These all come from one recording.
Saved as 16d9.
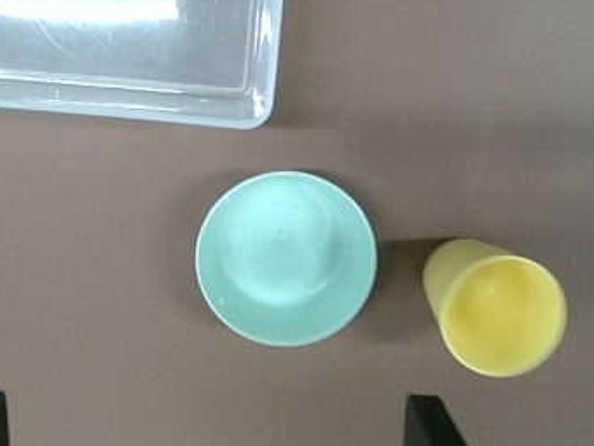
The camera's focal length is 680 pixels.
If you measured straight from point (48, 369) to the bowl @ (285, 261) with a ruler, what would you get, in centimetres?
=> 19.4 cm
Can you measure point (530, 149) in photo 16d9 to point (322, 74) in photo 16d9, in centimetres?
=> 15.6 cm
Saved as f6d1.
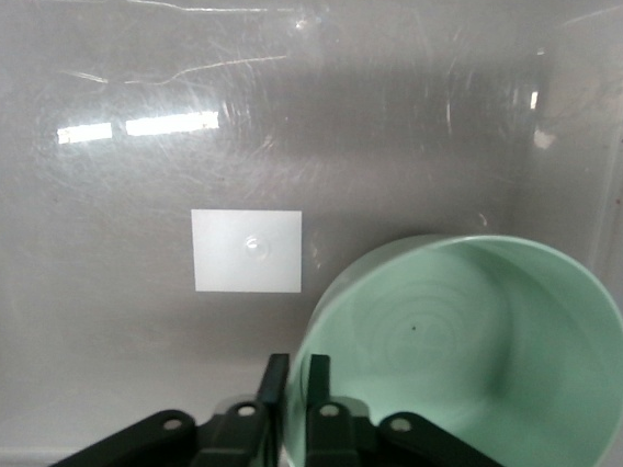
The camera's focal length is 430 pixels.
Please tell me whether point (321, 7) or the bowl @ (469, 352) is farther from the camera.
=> the bowl @ (469, 352)
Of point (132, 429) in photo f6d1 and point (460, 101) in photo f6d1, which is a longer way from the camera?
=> point (460, 101) in photo f6d1
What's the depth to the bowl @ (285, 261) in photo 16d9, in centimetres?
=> 48.8 cm
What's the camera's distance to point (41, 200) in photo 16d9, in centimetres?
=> 46.7 cm
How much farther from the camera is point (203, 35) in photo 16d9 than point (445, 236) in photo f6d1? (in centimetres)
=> 28.7 cm
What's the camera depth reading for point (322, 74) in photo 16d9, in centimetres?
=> 46.3 cm
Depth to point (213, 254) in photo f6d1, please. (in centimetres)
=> 17.6 cm
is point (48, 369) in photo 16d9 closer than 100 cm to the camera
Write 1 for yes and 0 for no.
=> 1
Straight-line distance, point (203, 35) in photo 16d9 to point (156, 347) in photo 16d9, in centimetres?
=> 22.7 cm
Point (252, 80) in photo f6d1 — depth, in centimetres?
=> 15.9 cm
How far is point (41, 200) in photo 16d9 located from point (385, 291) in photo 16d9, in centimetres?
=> 25.5 cm
